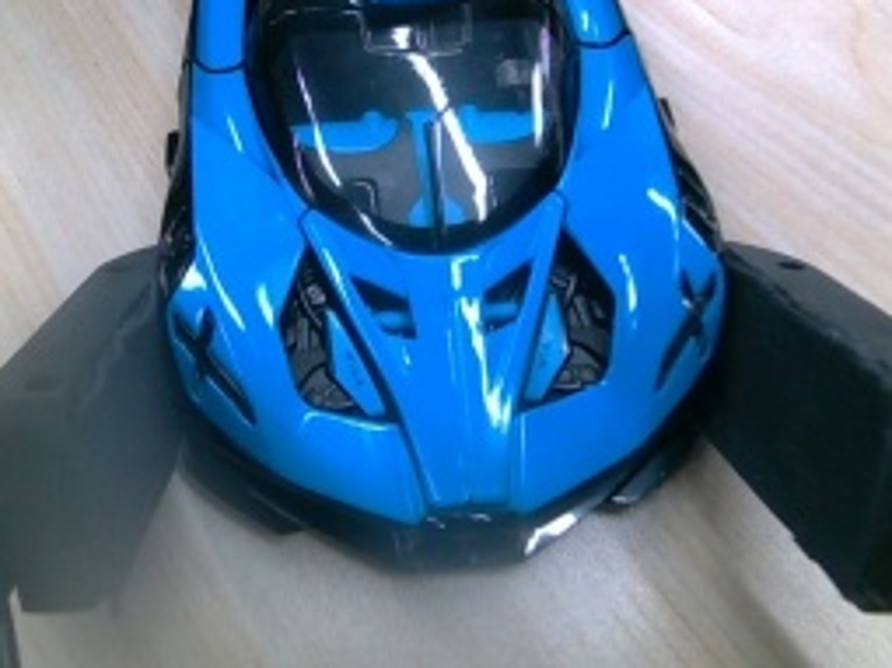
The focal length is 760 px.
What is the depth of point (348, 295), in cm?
8.7
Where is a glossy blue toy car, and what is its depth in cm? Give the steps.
Position in the image: (442, 274)
Edges: (169, 197), (708, 197)
Size in pixels = 708 - 169 = 539 px
True size ≈ 5.9 cm
Depth = focal length * true size / size in pixels = 760 * 5.9 / 539 = 8.3 cm
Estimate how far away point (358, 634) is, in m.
0.090
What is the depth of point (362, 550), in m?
0.085
